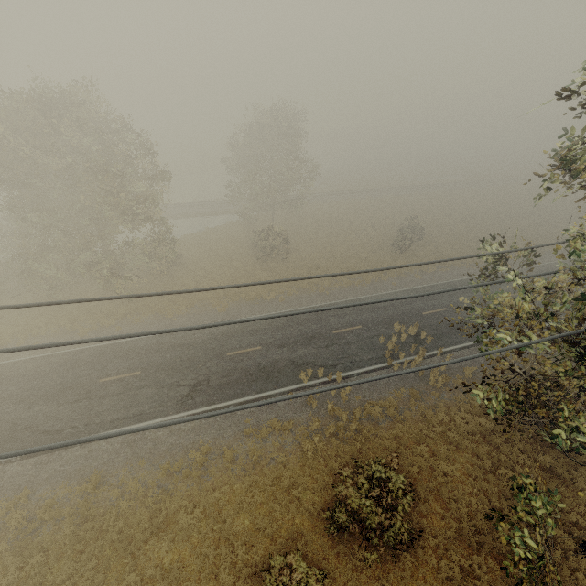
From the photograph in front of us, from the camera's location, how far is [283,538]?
445 inches

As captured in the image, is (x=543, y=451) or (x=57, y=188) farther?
(x=57, y=188)

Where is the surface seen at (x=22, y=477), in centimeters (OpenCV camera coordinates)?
(-1206, 822, 1305)

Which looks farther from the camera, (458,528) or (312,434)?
(312,434)

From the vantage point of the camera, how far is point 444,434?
48.5ft

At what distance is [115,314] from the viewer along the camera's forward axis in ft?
74.1

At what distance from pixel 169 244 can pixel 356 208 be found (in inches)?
1170

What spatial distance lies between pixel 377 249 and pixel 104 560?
102ft

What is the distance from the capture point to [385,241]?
34.6 metres

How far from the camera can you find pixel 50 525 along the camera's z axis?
38.1ft

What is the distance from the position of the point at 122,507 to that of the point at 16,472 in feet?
19.4

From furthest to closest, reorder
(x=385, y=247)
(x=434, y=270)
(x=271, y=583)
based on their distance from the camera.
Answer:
(x=385, y=247) → (x=434, y=270) → (x=271, y=583)

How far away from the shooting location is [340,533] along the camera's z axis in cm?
1122

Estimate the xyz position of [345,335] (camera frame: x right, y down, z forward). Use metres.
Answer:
(3.66, 2.96, 20.39)

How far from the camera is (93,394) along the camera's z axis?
16438 millimetres

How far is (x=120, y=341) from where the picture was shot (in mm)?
20297

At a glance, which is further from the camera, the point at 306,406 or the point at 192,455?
the point at 306,406

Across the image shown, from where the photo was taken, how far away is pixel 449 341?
1991cm

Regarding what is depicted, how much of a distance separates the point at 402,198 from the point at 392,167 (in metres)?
30.0

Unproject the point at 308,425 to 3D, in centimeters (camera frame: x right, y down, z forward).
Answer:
(78, 680, 1506)

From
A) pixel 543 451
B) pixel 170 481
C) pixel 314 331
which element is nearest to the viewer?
pixel 170 481
